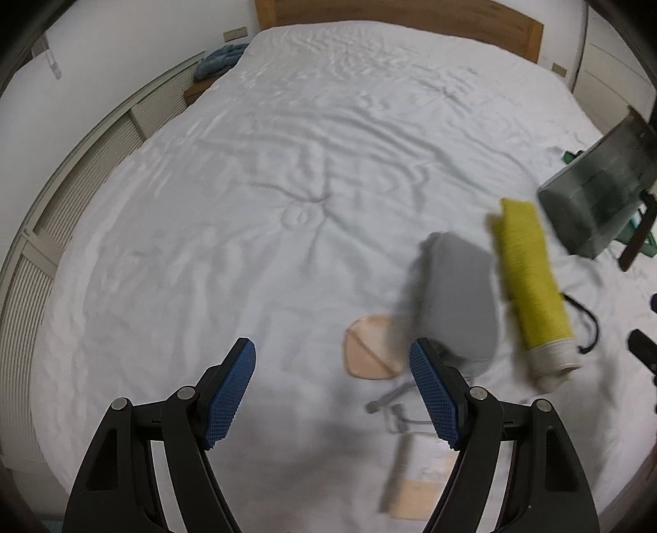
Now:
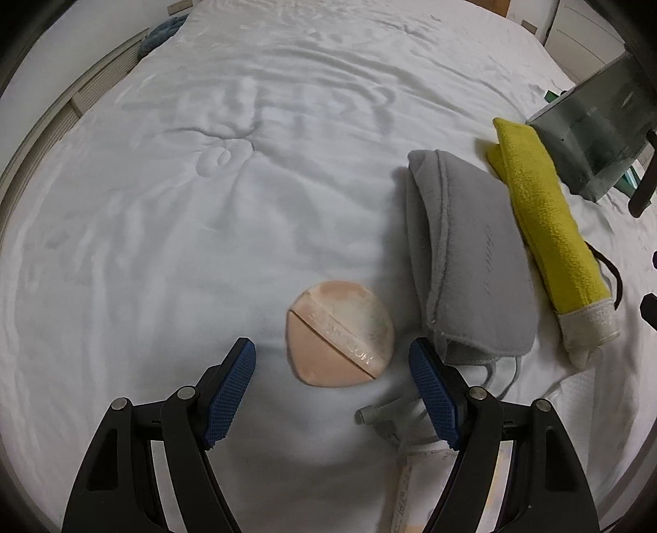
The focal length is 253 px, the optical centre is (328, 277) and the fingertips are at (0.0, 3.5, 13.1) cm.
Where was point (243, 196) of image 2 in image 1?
[320, 252]
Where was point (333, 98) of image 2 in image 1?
[383, 175]
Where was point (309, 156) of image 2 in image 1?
[365, 226]
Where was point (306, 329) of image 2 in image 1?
[357, 343]
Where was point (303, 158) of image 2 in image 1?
[360, 228]
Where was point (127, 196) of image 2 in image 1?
[222, 232]
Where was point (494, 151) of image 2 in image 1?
[499, 225]
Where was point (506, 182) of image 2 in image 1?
[502, 251]
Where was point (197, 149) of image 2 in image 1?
[280, 206]
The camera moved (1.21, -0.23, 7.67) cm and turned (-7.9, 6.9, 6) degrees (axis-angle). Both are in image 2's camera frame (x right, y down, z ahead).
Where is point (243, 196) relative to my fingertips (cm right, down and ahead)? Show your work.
Match in image 1: (320, 252)
Lens distortion: too large to triangulate
Depth by eye ≈ 13.8 cm
Right of the camera ≈ -5.0 cm
Down from the camera ≈ -4.8 cm
From the fingertips = (right, down, depth) − fingertips = (-5.0, -4.8, 13.8) − (0.0, 3.5, 13.1) = (-5.0, -8.3, 0.7) cm
Is that point where the fingertips would close? no
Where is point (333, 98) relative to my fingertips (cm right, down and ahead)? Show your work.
Match in image 1: (383, 175)
Lens distortion: too large to triangulate
Depth by eye ≈ 17.8 cm
Right of the camera ≈ 0.5 cm
Down from the camera ≈ -15.5 cm
From the fingertips = (right, down, depth) − fingertips = (0.5, -15.5, 17.8) − (0.0, 3.5, 13.1) = (0.5, -19.0, 4.7) cm
Is that point where the fingertips would close? no
